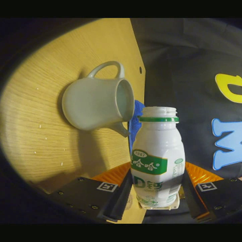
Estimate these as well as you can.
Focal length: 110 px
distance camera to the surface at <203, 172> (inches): 3.1
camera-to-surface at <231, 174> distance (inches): 11.6
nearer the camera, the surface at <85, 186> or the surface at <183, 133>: surface at <85, 186>
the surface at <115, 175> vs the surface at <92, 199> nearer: surface at <92, 199>
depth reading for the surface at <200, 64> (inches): 20.9
